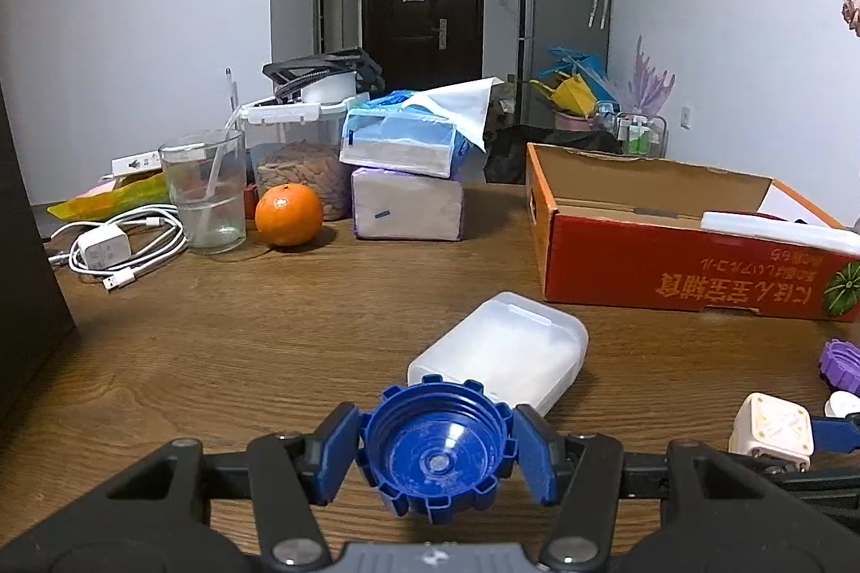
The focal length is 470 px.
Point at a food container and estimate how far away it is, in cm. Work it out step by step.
Location: (518, 346)
Endpoints: (445, 335), (581, 366)
Size in pixels = sqrt((581 - 445)^2 + (366 - 335)^2) = 139 px
Actual size ≈ 7.5 cm
Depth = focal length * actual size / size in pixels = 470 * 7.5 / 139 = 25.4 cm
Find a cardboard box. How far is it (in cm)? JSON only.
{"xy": [619, 235], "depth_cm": 30.9}
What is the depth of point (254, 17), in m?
2.15
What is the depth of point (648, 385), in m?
0.27
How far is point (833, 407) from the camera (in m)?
0.22
